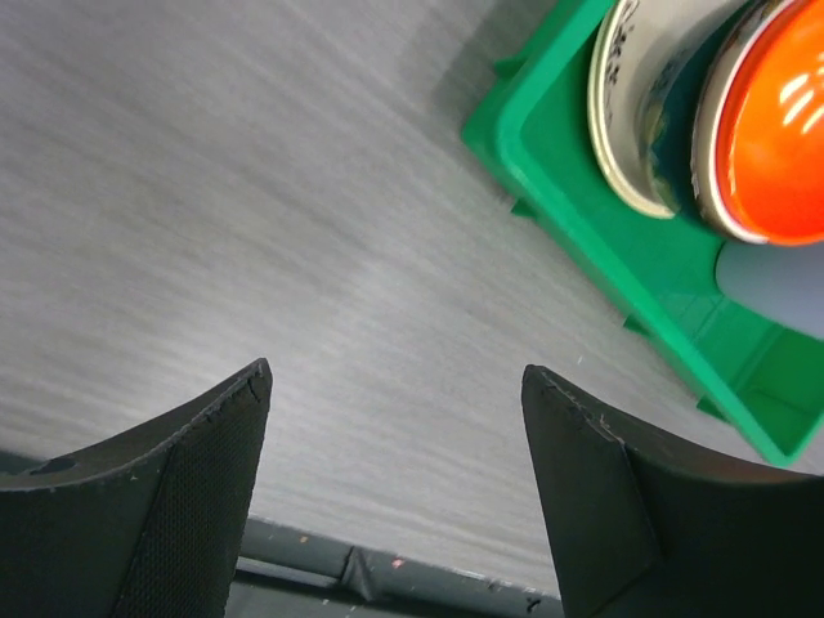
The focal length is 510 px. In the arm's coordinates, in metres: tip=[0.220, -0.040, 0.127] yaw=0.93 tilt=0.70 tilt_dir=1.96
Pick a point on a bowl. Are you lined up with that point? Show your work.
Bowl: pixel (770, 148)
Going straight down, the gripper lands at: (310, 285)
Error right in the picture ≈ 0.193 m
Error up in the picture ≈ 0.066 m
Picture right, in the arm's axes = (cos(yaw), sin(yaw)) = (cos(0.93), sin(0.93)) = (0.598, 0.802)
Picture up, in the arm's axes = (-sin(yaw), cos(yaw)) = (-0.802, 0.598)
Move = error right × picture right + error up × picture up = 0.193 × (0.598, 0.802) + 0.066 × (-0.802, 0.598) = (0.062, 0.194) m
Goal = tip + move = (0.220, -0.040) + (0.062, 0.194) = (0.282, 0.154) m
Length of the move = √(0.062² + 0.194²) = 0.204 m
Lined up (within 0.02 m)? 0.204 ≥ 0.02, so no
